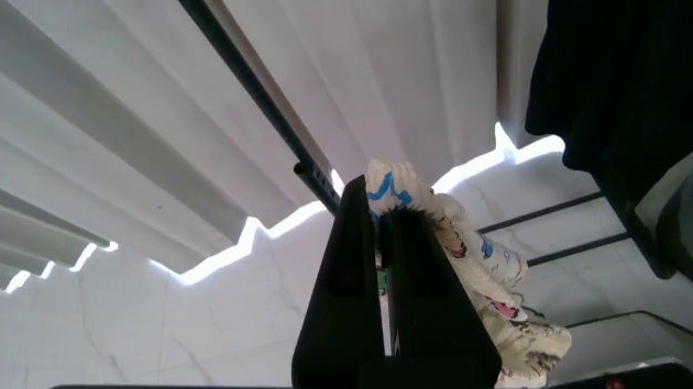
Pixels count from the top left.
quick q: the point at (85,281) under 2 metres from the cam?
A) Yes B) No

A)

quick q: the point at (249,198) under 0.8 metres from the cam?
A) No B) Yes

A)

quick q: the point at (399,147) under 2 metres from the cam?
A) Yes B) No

A)

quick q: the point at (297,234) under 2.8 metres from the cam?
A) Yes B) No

A)

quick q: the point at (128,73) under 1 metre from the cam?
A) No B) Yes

B)

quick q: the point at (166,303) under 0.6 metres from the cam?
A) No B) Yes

A)

